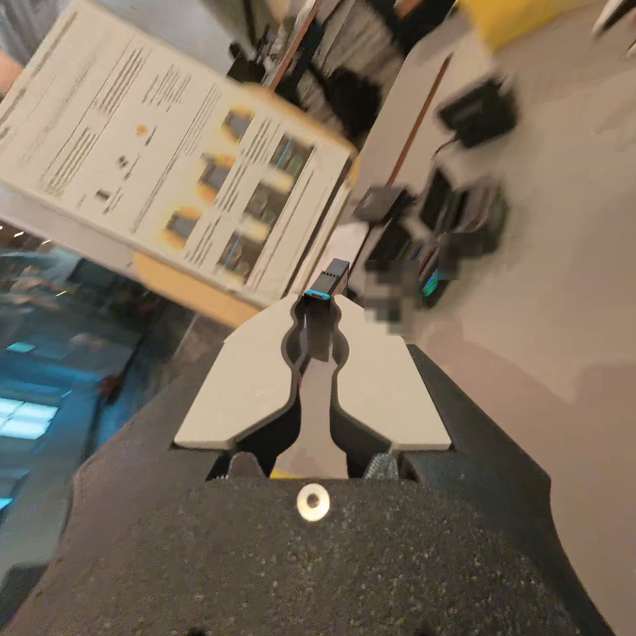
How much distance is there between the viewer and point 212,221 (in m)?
0.389

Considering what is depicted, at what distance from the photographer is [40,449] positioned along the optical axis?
463.3cm

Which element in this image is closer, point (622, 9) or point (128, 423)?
point (128, 423)

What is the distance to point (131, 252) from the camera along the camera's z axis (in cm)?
330.6

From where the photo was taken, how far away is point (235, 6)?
397.7 cm

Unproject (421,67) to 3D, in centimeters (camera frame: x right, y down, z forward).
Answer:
(24.3, -58.8, 62.7)

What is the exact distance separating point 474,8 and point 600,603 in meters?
0.708

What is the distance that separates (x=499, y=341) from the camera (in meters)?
0.271

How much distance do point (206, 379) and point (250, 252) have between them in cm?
34.6

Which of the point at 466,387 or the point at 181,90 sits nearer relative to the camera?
the point at 466,387

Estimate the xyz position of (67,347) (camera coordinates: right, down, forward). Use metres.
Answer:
(-4.624, 0.540, 4.917)

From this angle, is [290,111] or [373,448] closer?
[373,448]

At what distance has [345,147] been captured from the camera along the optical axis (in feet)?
1.424

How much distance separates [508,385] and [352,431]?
0.819 ft

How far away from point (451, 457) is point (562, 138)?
42.7 cm

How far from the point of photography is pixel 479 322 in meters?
0.292

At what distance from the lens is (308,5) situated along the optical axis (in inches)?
64.55

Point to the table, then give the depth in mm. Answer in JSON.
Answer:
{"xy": [550, 309], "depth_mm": 250}
